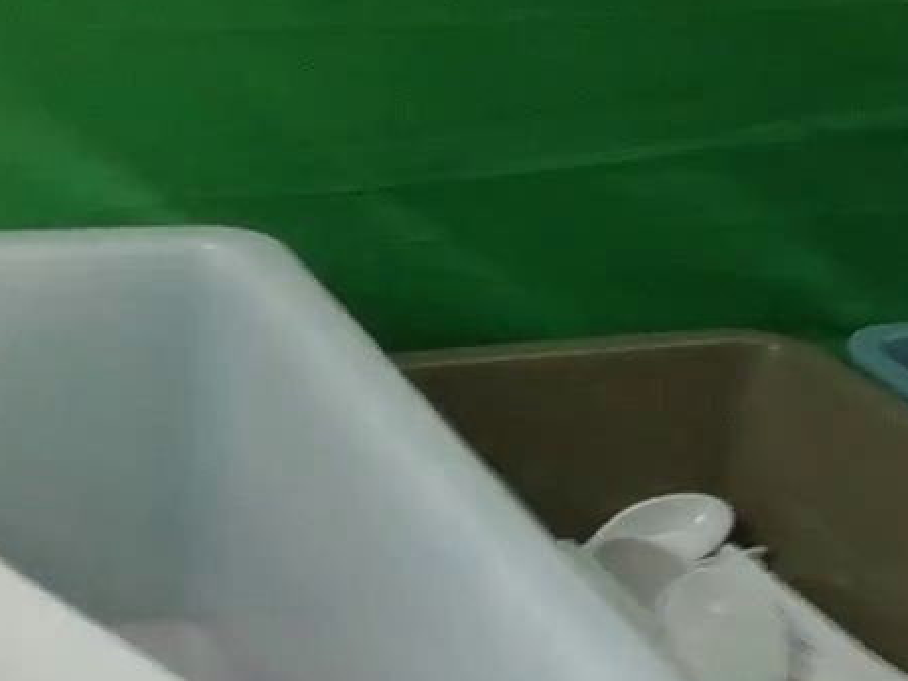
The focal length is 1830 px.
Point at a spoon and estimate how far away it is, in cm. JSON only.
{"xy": [684, 521], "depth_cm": 72.5}
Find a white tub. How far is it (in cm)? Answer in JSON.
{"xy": [108, 390], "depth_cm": 63.0}
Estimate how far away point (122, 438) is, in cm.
64.0
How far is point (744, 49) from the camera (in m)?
0.704
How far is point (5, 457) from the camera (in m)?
0.626
